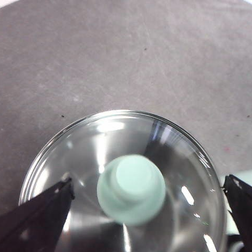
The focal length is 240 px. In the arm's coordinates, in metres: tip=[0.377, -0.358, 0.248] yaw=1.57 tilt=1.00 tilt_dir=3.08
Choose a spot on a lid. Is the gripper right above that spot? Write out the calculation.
Lid: at (122, 181)
Spot straight below the gripper: (144, 213)
Gap right in the picture: about -0.016 m
Gap up in the picture: about 0.013 m
Picture right, in the arm's axes = (cos(yaw), sin(yaw)) = (cos(1.57), sin(1.57)) = (0.001, 1.000)
Picture up, in the arm's axes = (-sin(yaw), cos(yaw)) = (-1.000, 0.001)
Move = gap right * picture right + gap up * picture up = -0.016 * (0.001, 1.000) + 0.013 * (-1.000, 0.001) = (-0.013, -0.016) m
New position = tip + move = (0.377, -0.358) + (-0.013, -0.016) = (0.364, -0.374) m
Distance to move = sqrt((-0.013)^2 + (-0.016)^2) = 0.021 m
Lined up (within 0.02 m)? 0.021 >= 0.02, so no
